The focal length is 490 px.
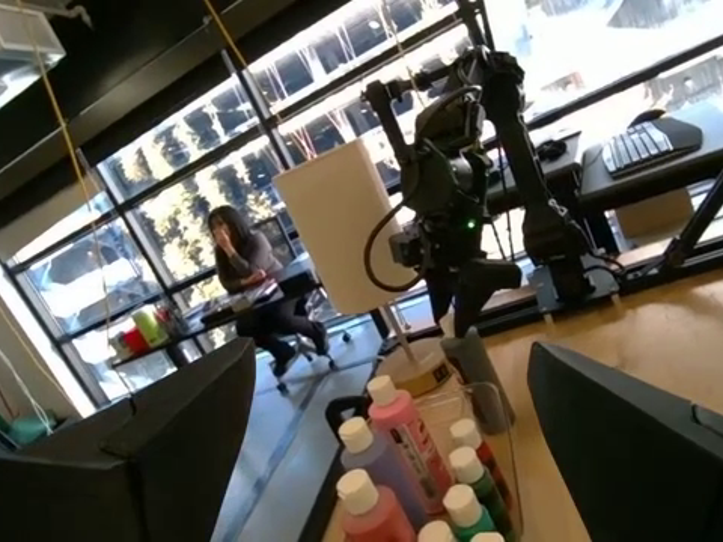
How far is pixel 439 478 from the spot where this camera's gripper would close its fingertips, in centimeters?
47.5

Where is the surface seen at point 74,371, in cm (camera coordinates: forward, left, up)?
(452.3, 274.1, -95.6)

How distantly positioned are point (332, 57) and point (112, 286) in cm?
270.7

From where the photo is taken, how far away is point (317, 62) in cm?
338.4

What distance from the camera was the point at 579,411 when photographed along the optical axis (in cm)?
8.7

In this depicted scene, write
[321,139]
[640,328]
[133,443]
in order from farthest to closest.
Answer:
[321,139] > [640,328] > [133,443]

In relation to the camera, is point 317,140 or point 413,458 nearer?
point 413,458

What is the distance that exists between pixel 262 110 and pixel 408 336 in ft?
9.721

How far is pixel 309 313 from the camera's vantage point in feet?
10.075

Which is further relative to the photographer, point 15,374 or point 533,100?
point 15,374

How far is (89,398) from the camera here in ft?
14.924

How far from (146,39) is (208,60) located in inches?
17.17

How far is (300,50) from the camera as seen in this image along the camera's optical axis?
3.376 metres

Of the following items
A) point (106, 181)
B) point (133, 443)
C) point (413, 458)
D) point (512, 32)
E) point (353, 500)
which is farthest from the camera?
point (106, 181)

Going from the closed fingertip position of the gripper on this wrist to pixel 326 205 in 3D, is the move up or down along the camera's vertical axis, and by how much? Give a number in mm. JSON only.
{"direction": "up", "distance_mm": 118}

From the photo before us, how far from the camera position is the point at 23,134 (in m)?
3.671

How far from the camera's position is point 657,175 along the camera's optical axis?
1066 millimetres

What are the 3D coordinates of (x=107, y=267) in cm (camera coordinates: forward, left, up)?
(417.1, 222.0, 3.3)

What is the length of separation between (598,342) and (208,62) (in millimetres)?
3485

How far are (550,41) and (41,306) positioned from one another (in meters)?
4.730

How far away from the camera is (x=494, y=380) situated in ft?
2.011

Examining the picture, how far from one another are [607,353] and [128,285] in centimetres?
421.9

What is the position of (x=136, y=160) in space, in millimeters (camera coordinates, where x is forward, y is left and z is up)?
(3832, 1803, 885)

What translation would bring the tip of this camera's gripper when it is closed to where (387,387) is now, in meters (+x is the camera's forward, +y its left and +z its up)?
(0.410, -0.021, -0.104)

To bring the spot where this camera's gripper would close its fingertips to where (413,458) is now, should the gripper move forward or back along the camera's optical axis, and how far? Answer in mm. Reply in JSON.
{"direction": "forward", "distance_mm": 410}

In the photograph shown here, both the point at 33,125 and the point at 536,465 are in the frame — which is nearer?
the point at 536,465

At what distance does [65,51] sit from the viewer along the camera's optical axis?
3.445m
